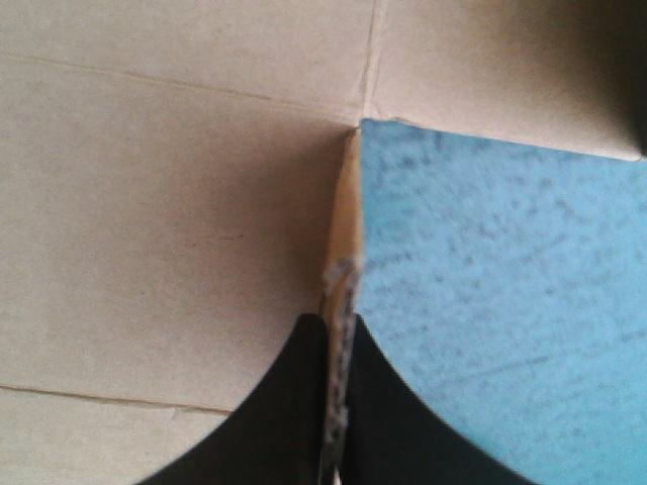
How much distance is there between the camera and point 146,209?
6.07 inches

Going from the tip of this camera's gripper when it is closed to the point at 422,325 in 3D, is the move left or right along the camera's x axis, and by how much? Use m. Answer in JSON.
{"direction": "right", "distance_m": 0.034}

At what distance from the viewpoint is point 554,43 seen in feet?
0.518

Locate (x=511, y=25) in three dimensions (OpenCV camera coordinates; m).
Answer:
(0.058, -0.059, 0.154)

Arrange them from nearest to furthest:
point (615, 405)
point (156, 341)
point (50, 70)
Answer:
point (50, 70)
point (156, 341)
point (615, 405)

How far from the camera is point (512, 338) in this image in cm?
18.4

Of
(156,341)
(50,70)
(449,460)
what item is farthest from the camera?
(156,341)

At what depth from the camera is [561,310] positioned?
0.604ft

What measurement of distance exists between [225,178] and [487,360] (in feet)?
0.380

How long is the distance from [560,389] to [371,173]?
0.115 m

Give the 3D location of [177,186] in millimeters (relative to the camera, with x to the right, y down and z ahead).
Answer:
(-45, -10, 154)

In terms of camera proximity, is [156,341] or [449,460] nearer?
[449,460]

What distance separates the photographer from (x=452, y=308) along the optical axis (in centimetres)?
17.7

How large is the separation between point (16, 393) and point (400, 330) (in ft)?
0.421

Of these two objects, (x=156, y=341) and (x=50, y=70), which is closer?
(x=50, y=70)

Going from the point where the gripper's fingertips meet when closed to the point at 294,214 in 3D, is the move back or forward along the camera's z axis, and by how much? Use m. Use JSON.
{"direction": "forward", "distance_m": 0.039}

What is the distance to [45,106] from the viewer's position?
0.143 metres

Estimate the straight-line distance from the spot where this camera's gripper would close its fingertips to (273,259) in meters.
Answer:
0.049

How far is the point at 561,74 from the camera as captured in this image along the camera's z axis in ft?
0.527

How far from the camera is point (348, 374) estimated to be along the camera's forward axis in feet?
0.297

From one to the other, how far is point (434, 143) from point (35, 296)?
133 mm

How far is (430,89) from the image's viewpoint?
0.155 meters

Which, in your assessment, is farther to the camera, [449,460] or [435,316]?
[435,316]

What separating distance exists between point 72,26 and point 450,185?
4.79 inches

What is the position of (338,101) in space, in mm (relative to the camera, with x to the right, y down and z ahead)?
(5, -36, 152)

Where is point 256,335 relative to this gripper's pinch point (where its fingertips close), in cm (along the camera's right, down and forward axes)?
(-2.4, 0.8, 4.8)

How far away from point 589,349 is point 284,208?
0.128 metres
